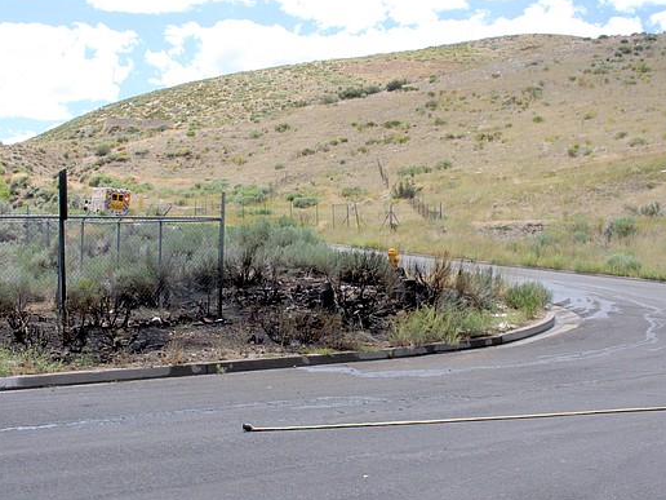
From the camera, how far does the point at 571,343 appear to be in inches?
598

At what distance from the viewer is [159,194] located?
60358 mm

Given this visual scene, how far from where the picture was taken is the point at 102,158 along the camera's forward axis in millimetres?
78928

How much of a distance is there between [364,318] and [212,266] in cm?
367

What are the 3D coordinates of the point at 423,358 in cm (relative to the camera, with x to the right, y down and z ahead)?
(143, 171, 1341)

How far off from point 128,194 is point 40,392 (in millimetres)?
38686

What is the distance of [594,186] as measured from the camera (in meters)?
47.9

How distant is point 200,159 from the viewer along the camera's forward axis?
3058 inches

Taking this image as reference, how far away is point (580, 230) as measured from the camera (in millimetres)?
39156

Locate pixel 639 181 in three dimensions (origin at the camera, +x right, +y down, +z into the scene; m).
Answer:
(16.93, -3.78, 47.49)

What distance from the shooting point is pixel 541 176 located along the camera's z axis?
176 ft

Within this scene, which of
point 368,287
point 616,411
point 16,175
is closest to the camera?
point 616,411

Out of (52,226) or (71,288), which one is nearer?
(71,288)

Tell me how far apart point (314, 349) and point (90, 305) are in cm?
373

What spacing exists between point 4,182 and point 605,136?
43.7m

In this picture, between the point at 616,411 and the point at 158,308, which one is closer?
the point at 616,411

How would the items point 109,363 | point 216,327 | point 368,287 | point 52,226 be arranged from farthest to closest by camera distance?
point 52,226
point 368,287
point 216,327
point 109,363

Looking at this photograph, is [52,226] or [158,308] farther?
[52,226]

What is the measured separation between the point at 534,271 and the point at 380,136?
46.3 metres

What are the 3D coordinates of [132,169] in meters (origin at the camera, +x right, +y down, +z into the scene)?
(-17.80, -7.10, 74.67)

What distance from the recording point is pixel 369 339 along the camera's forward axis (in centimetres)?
1413

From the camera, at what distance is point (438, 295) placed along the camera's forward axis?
16307mm

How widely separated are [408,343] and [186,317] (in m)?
3.84
